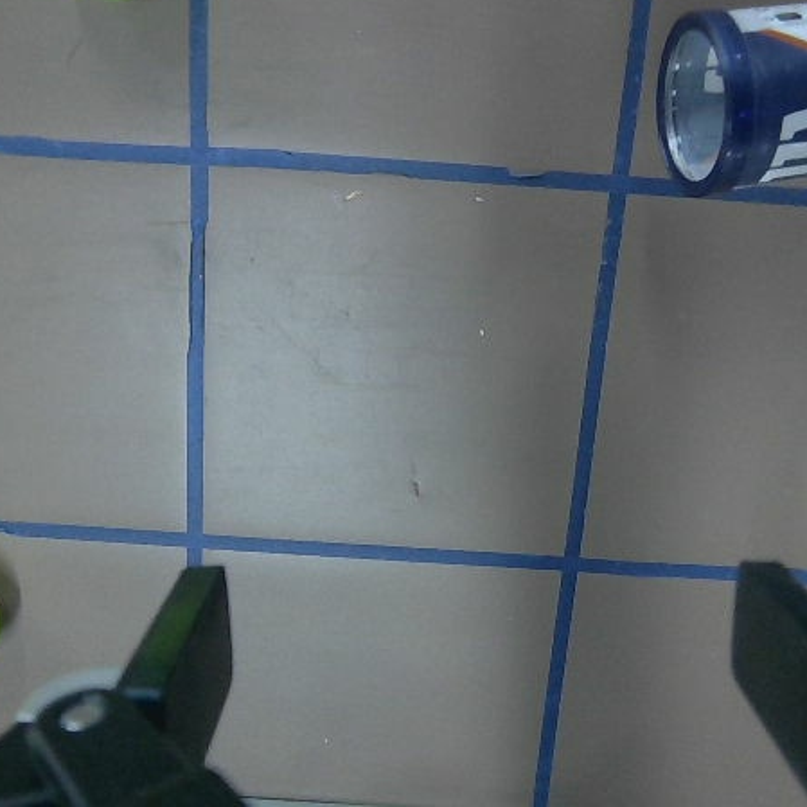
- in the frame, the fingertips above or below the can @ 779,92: below
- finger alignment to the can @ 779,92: right: 105 mm, then up: 105 mm
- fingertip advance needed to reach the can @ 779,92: 149 mm
